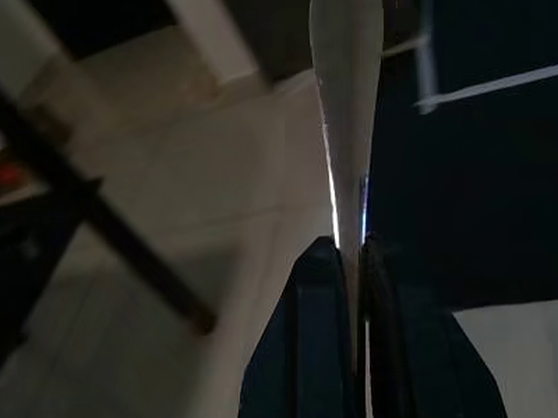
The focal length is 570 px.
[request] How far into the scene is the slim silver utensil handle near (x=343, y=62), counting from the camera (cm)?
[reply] The distance between the lens and the slim silver utensil handle near (x=343, y=62) is 11.2 centimetres.
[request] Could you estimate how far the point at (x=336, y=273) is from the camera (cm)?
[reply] From the lens, the point at (x=336, y=273) is about 8.9 centimetres away.
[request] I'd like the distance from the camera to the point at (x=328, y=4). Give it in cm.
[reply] Seen from the camera, the point at (x=328, y=4) lies at a depth of 11.9 centimetres.
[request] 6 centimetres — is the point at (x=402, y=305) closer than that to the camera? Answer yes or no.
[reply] No.
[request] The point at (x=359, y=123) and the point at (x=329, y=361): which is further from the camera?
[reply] Of the point at (x=359, y=123) and the point at (x=329, y=361), the one sitting further away is the point at (x=359, y=123).
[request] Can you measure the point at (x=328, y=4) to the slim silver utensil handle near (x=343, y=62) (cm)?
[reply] The vector from the point at (x=328, y=4) to the slim silver utensil handle near (x=343, y=62) has a length of 1.6 centimetres.
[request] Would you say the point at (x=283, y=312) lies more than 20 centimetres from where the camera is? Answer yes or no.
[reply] No.
